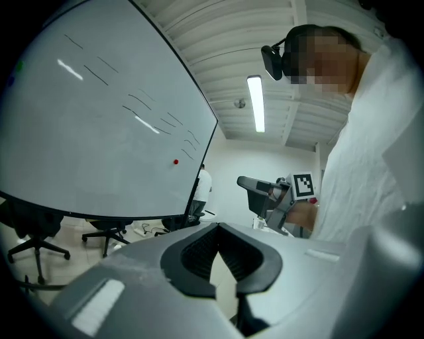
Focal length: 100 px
From the viewpoint of this photo, the spot at pixel x=164, y=135 is 0.489 m away.
Of the spot at pixel x=240, y=105 and the spot at pixel x=173, y=165, the one in front from the camera's view is the spot at pixel x=173, y=165.
The camera sees the spot at pixel x=243, y=192 at a depth of 2.328 m.
The distance from the camera to the spot at pixel x=171, y=119 is 0.501 m.
The distance between the lens and the spot at pixel x=125, y=190 is 0.355 m.
Measured from the camera, the spot at pixel x=287, y=147 is 2.345 m away.
